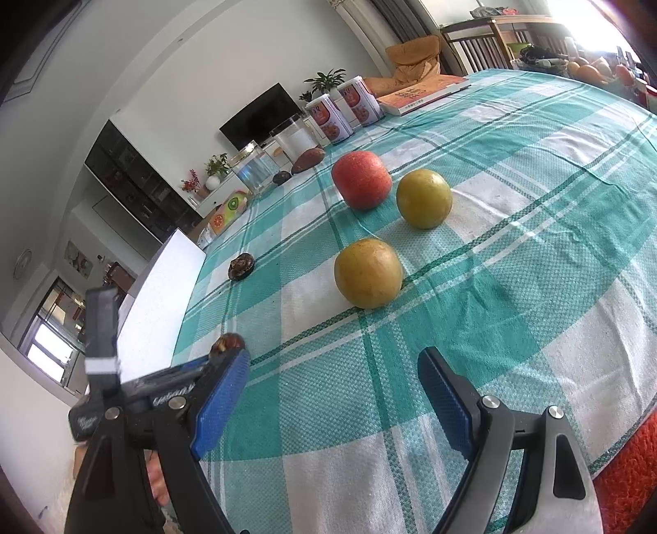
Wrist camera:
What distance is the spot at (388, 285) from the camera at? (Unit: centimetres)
16.5 centimeters.
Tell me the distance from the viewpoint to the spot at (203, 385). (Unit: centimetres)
About 8.3 centimeters.
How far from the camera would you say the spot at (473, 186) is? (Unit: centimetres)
Close to 20.5 centimeters.
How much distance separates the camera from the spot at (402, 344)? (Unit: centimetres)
The spot at (402, 344) sits about 15.6 centimeters away.
